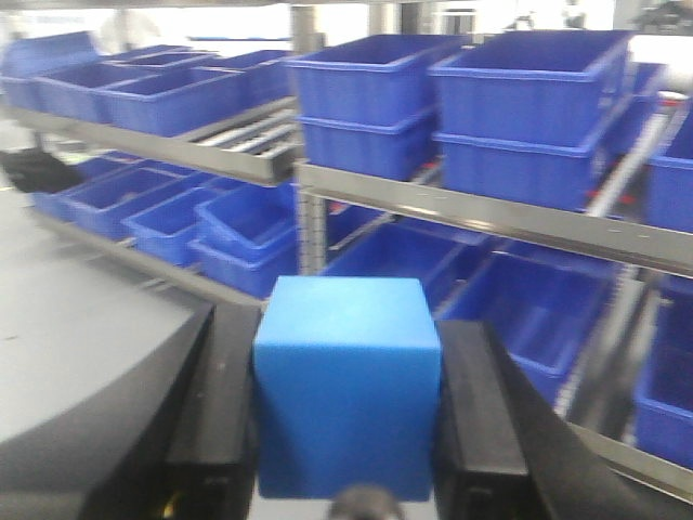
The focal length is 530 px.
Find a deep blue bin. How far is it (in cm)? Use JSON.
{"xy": [171, 103], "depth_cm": 199.6}
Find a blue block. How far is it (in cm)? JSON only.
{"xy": [348, 354], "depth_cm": 9.4}
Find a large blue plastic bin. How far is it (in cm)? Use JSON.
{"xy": [391, 152], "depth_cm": 139.2}
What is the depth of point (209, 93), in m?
2.108
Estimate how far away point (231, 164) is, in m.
1.753
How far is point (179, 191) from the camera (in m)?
2.663
